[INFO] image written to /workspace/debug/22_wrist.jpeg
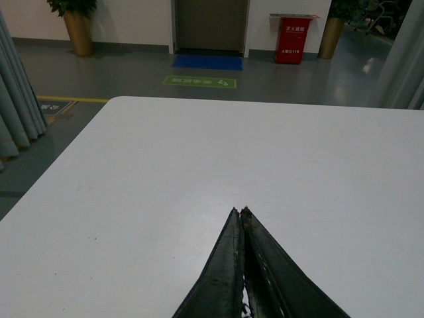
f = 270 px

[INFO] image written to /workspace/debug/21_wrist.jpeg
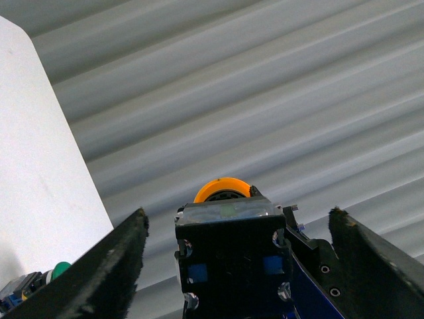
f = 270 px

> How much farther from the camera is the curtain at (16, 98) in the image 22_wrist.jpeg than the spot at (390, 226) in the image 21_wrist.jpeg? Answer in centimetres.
40.7 cm
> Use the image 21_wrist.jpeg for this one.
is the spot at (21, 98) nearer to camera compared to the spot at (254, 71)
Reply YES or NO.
YES
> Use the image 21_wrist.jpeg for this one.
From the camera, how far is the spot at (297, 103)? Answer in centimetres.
86.8 cm
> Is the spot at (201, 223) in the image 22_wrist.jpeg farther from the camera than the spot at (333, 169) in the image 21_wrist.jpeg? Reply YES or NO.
NO
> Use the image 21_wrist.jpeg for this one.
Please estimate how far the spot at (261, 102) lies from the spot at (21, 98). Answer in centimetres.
64.2 cm
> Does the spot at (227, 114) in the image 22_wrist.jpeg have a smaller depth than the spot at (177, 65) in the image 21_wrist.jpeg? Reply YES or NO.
YES
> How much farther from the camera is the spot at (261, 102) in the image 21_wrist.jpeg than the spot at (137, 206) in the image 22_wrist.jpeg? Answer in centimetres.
52.6 cm
